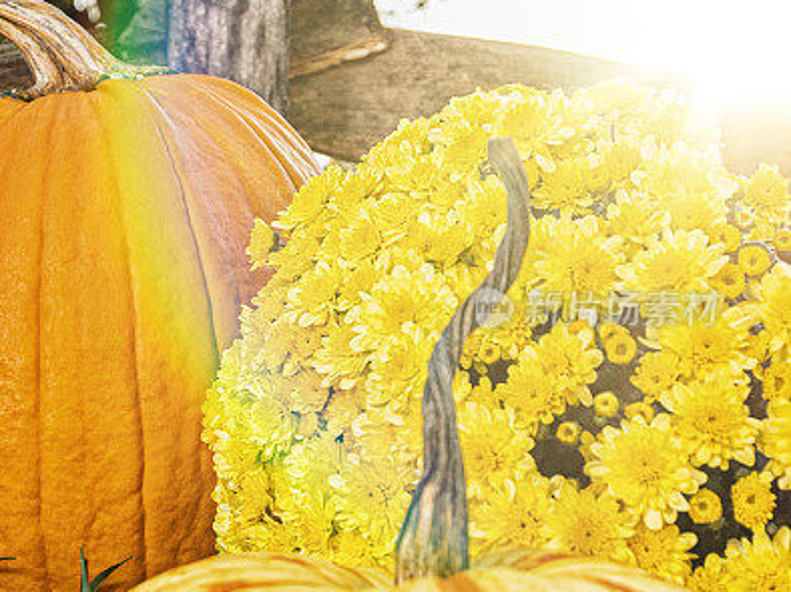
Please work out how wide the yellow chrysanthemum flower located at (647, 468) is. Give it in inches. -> 1.7 inches
